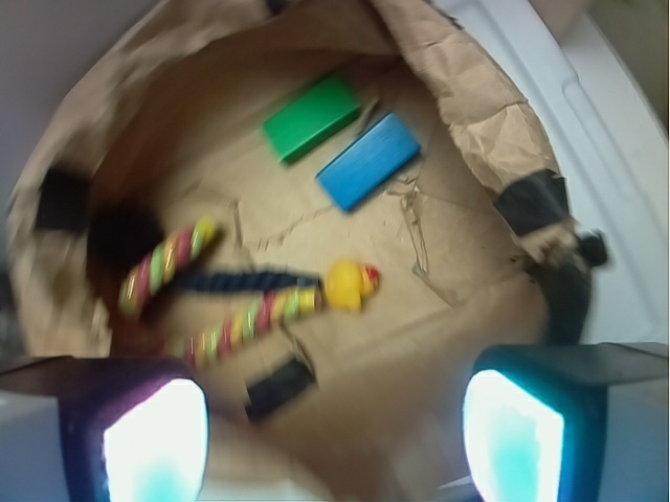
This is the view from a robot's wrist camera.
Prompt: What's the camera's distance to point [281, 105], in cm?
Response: 23 cm

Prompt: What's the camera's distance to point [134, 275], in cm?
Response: 23 cm

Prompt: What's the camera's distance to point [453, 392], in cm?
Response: 21 cm

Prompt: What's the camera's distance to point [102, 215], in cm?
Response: 22 cm

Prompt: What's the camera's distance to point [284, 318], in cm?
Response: 22 cm

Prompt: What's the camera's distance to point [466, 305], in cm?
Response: 21 cm

